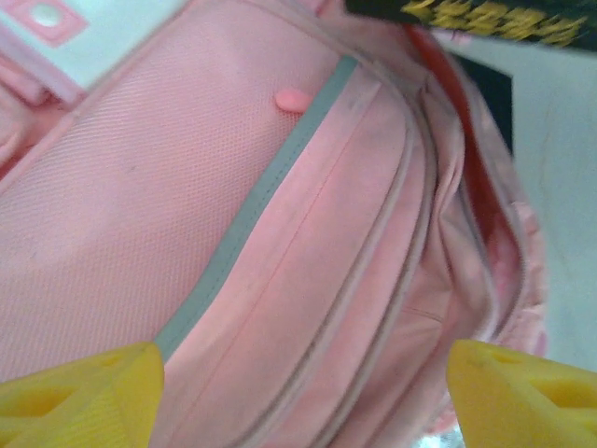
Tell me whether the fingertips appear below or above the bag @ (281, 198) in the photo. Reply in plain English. In the photo, the fingertips are below the bag @ (281, 198).
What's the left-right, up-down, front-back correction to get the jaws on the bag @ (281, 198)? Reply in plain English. About 1.0 centimeters to the left, 1.2 centimeters up and 8.1 centimeters forward.
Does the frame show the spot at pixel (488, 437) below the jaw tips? Yes.
